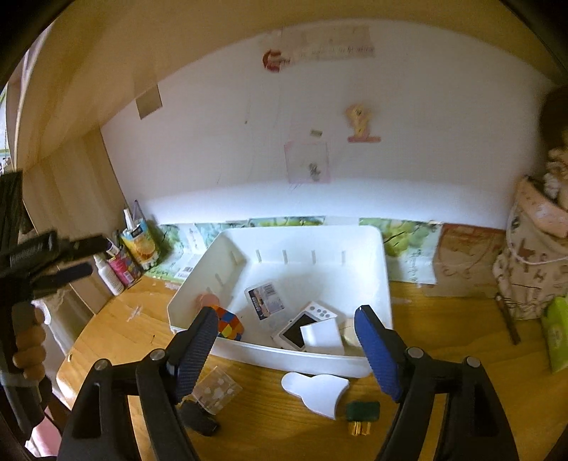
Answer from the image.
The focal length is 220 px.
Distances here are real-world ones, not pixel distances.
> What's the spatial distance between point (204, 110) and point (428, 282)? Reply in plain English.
In the real scene, point (204, 110) and point (428, 282) are separated by 20.5 inches, point to point.
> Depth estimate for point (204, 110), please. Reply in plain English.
The z-distance from the camera to point (204, 110) is 12.5 inches.
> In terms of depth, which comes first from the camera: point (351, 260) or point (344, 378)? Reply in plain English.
Comparing how far point (351, 260) and point (344, 378) are from the camera, the nearer is point (344, 378).
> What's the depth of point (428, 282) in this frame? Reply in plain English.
Seen from the camera, point (428, 282) lies at a depth of 13.7 inches.
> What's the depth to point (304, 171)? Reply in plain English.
The camera is separated from point (304, 171) by 13.8 inches.
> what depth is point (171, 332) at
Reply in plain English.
Point (171, 332) sits 14.4 inches from the camera.
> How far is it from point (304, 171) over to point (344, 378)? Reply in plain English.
The distance from point (304, 171) to point (344, 378) is 12.6 inches.
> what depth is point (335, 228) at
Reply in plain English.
The camera's distance to point (335, 228) comes out to 15.3 inches.
